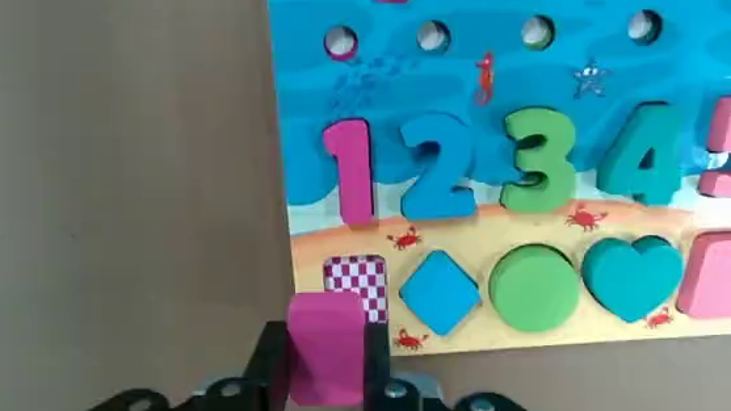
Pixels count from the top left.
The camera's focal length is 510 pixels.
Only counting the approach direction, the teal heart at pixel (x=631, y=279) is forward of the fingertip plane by 0.047 metres.
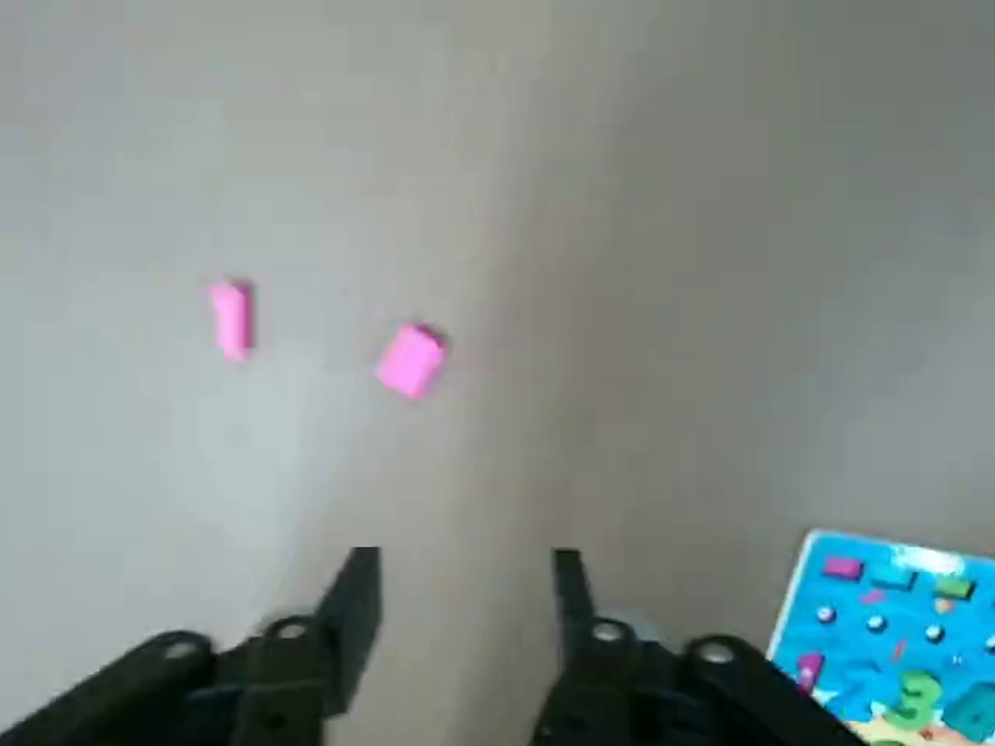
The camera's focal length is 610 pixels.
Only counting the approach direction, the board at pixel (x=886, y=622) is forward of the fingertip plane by 0.211 metres.
